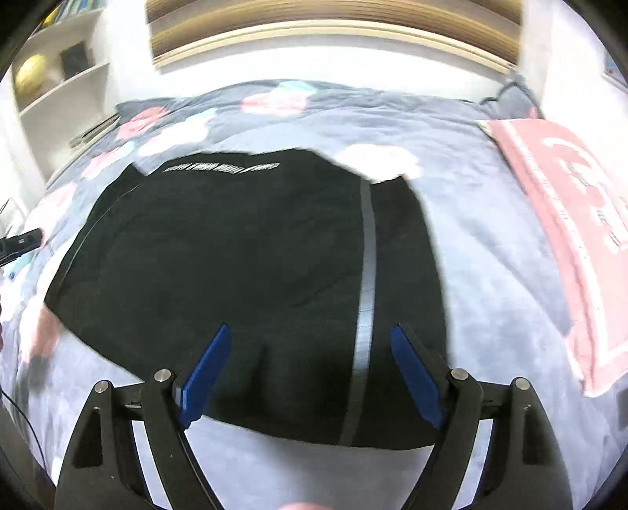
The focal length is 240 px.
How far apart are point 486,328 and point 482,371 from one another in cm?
5.7

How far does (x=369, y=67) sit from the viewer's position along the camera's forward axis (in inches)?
24.49

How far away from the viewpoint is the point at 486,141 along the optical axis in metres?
0.516

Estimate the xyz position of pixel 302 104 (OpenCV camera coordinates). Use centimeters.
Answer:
(-3.9, -50.9, 66.7)

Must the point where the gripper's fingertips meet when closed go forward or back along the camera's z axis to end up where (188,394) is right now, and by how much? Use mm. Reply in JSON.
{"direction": "back", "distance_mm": 64}

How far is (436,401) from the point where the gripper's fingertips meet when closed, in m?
0.077

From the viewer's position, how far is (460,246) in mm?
323

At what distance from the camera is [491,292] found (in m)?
0.267

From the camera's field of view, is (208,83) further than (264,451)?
Yes

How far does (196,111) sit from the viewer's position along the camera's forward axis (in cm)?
72.3

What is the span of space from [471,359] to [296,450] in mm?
209

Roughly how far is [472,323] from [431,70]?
83.7 centimetres

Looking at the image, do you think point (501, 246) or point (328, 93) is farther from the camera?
point (328, 93)

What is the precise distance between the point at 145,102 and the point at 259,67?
24.47 inches

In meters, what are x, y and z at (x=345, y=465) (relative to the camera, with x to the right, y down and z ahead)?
(0.028, 0.183, 0.156)

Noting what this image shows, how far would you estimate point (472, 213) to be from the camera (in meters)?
0.371

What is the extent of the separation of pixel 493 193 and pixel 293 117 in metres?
0.583

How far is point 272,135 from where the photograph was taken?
0.551 m

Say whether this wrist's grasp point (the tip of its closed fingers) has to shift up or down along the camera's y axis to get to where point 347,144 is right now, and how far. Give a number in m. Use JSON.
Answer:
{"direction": "up", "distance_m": 0.307}

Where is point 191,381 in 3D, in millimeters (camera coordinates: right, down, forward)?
(-43, 43, 69)

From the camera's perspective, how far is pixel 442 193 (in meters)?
0.404

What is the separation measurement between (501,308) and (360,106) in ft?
2.258

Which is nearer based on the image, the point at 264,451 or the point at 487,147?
the point at 264,451

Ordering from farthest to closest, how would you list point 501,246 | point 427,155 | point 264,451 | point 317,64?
point 317,64 → point 427,155 → point 501,246 → point 264,451

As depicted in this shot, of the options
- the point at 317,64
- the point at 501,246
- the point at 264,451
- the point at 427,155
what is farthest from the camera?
the point at 317,64

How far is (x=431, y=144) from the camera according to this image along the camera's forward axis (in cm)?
51.8

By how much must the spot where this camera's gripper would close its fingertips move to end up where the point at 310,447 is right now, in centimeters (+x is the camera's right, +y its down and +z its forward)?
(-0.4, 13.0, 3.9)
